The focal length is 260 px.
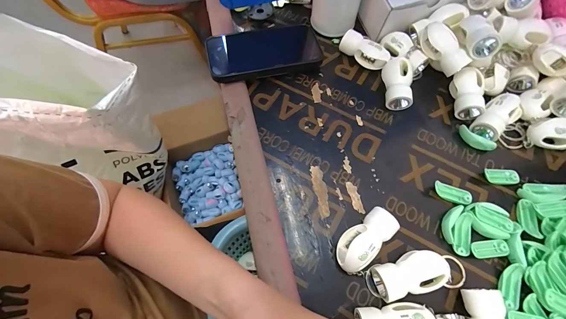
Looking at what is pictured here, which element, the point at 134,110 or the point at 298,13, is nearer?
the point at 298,13

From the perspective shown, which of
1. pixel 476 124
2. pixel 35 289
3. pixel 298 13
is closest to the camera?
pixel 35 289

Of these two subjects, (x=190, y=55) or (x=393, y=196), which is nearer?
(x=393, y=196)

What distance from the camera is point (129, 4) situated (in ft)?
2.68

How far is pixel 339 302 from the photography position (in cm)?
25.0

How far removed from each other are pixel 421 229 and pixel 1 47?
76.2cm

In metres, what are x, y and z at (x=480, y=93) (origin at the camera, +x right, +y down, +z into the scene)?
(0.233, -0.078, 0.310)

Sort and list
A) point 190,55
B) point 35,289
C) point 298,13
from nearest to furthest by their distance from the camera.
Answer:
1. point 35,289
2. point 298,13
3. point 190,55

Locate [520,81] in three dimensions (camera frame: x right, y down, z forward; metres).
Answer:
(0.293, -0.096, 0.325)

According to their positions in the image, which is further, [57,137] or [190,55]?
[190,55]

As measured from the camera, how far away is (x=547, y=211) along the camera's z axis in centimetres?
26.7

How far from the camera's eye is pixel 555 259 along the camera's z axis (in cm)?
24.0

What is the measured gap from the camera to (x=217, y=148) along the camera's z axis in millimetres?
981

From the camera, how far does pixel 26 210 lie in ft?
0.67

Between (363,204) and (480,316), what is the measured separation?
0.13 meters

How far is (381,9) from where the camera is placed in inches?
13.25

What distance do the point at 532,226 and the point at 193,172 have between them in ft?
2.94

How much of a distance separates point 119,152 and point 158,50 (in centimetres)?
73.5

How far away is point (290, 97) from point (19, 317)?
313mm

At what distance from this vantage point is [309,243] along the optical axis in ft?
0.89

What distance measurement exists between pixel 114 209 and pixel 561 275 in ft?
1.46

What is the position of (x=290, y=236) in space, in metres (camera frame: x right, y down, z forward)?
(0.007, 0.080, 0.274)

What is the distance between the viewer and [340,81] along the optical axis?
356 mm
